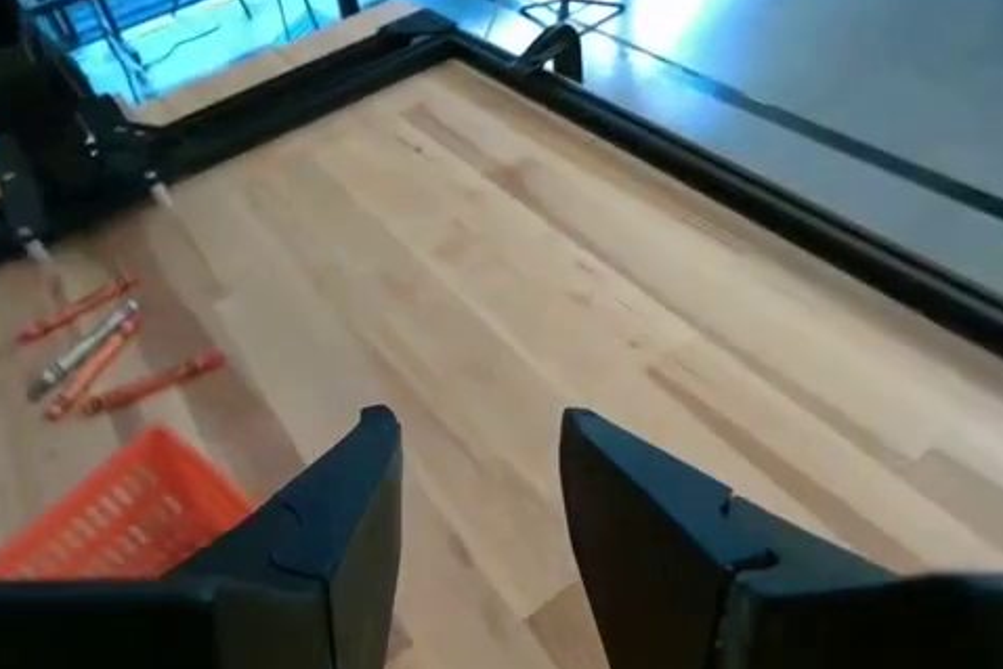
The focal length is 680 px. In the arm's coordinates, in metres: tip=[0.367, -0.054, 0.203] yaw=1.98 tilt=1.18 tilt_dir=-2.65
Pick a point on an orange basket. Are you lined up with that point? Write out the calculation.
Orange basket: at (154, 506)
Going straight down, the gripper lands: below the picture
Offset right in the picture ≈ -0.185 m
Offset up in the picture ≈ 0.114 m
Picture right, in the arm's axes = (cos(yaw), sin(yaw)) = (cos(1.98), sin(1.98)) = (-0.398, 0.917)
Picture up, in the arm's axes = (-sin(yaw), cos(yaw)) = (-0.917, -0.398)
Move = offset right × picture right + offset up × picture up = -0.185 × (-0.398, 0.917) + 0.114 × (-0.917, -0.398) = (-0.031, -0.215) m
New position = tip + move = (0.367, -0.054) + (-0.031, -0.215) = (0.336, -0.269) m
Distance to move = √((-0.031)² + (-0.215)²) = 0.217 m
Lined up (within 0.02 m)? 0.217 ≥ 0.02, so no
